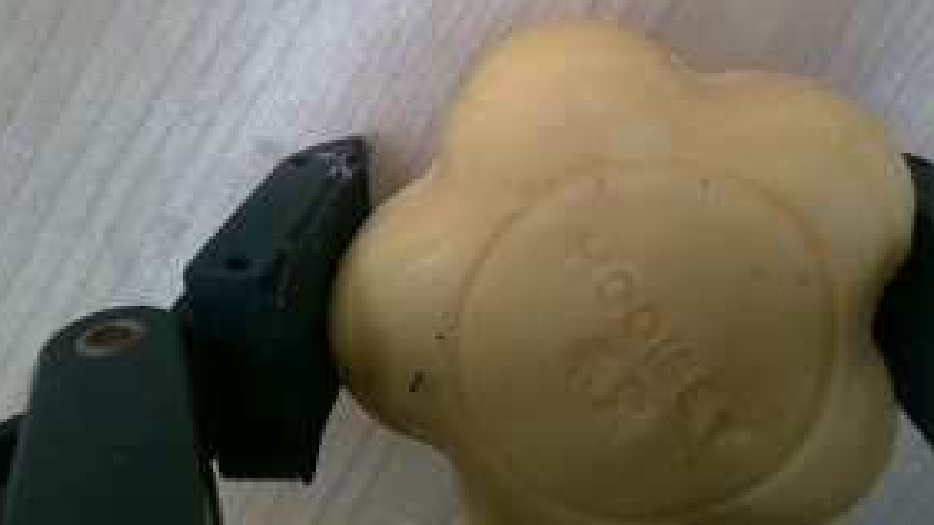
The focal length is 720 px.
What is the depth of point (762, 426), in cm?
6.6
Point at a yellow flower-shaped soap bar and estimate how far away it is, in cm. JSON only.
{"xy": [606, 294], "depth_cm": 6.4}
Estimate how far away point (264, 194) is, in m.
0.079
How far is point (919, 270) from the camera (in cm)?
7.7
